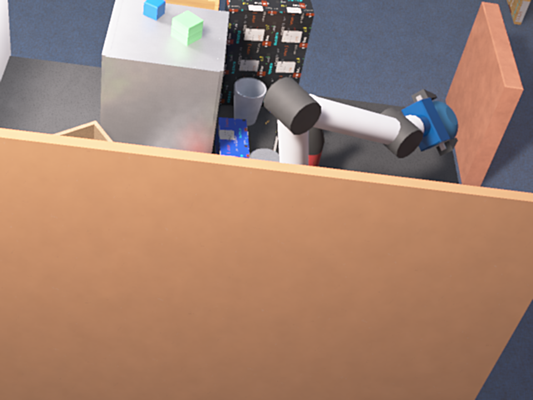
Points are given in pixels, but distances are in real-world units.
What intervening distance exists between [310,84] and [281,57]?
5.687 ft

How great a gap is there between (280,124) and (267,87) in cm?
58.1

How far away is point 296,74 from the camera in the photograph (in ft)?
7.14

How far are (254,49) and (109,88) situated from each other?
1.377ft

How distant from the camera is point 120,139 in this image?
1.93m

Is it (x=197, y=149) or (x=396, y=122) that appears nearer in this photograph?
(x=396, y=122)

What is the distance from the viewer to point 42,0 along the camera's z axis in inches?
156.99

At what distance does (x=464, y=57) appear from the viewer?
3714 millimetres

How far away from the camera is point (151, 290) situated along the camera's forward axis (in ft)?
5.45

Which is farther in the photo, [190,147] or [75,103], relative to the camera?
[75,103]

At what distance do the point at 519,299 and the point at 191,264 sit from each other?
60.4 cm

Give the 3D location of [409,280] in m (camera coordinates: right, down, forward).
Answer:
(0.257, 0.145, 1.629)

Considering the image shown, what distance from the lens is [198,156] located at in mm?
1438

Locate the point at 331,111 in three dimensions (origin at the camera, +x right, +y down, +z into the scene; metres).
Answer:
(0.119, -0.161, 1.646)

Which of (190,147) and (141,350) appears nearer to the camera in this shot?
(141,350)

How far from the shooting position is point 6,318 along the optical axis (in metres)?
1.73

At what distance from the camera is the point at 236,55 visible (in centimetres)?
211.3
